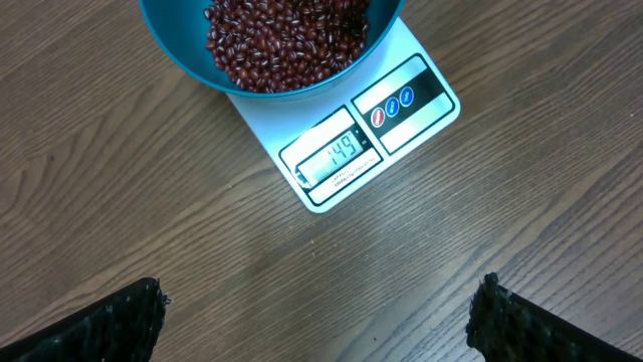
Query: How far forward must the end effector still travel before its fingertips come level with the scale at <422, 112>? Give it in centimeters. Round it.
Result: 19
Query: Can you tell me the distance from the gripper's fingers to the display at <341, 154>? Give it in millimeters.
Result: 181
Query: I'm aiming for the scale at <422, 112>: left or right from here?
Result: right
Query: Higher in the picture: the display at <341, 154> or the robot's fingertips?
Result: the display at <341, 154>
